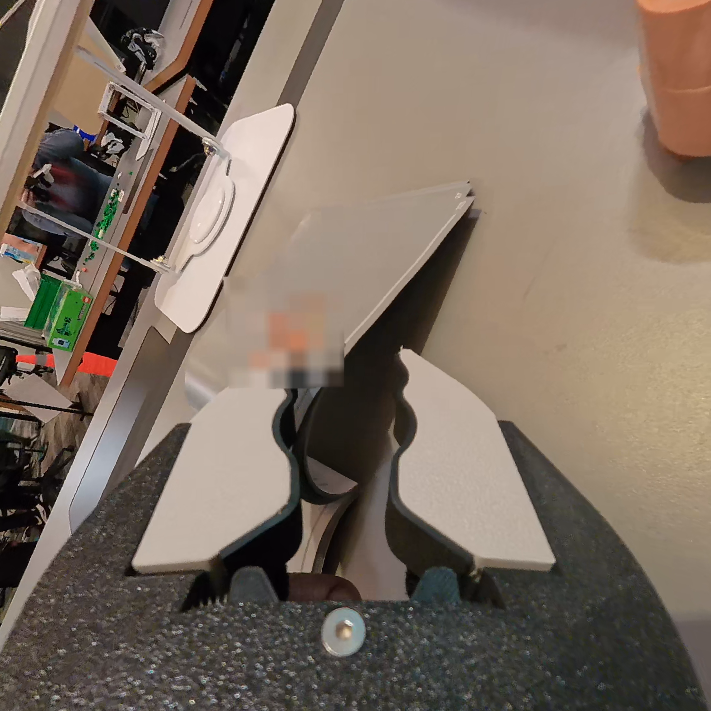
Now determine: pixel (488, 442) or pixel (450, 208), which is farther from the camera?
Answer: pixel (450, 208)
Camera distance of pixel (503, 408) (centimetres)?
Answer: ~13.6 centimeters
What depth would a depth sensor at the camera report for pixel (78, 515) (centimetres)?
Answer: ~40.2 centimeters
